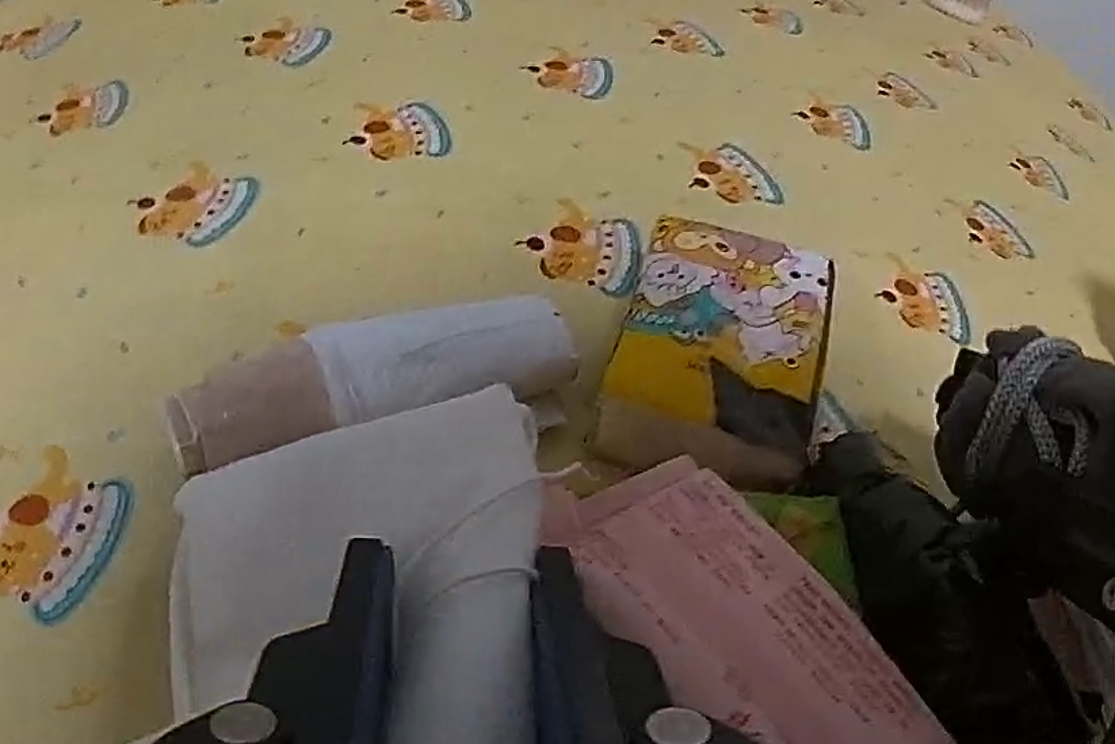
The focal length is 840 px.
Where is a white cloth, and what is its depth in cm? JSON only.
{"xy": [384, 366], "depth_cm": 18.0}
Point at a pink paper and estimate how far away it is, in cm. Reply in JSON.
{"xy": [752, 643], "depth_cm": 12.5}
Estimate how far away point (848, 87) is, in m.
0.353
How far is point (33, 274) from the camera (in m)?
0.214
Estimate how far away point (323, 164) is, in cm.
26.0
